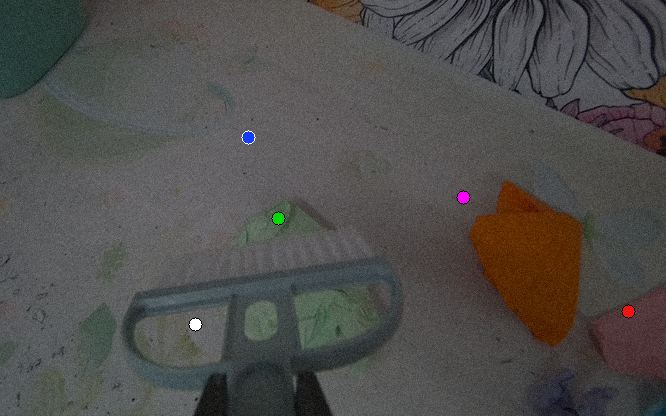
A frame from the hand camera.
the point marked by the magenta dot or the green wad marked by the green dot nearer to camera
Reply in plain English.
Going with the green wad marked by the green dot.
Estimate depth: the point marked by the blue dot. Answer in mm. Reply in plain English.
368 mm from the camera.
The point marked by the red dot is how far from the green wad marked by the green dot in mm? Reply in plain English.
Just about 278 mm.
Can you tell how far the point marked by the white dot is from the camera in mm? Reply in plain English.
280 mm.
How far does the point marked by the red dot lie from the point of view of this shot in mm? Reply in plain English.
Approximately 331 mm.
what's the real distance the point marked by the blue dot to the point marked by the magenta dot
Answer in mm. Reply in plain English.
216 mm
